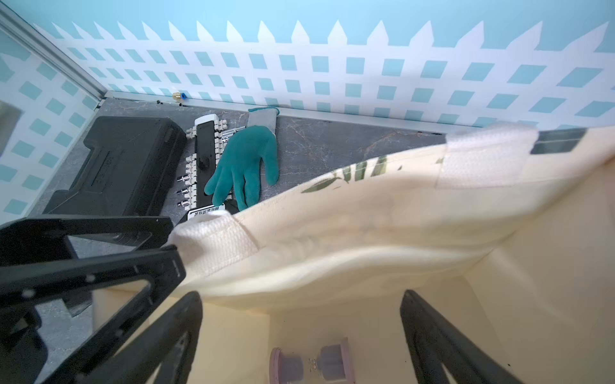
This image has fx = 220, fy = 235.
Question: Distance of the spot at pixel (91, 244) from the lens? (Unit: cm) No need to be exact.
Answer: 42 cm

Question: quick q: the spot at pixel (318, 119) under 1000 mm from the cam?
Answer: yes

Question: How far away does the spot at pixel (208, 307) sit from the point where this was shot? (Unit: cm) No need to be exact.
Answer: 18 cm

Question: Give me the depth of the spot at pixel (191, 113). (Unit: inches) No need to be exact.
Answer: 20 in

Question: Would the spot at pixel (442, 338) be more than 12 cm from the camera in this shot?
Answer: no

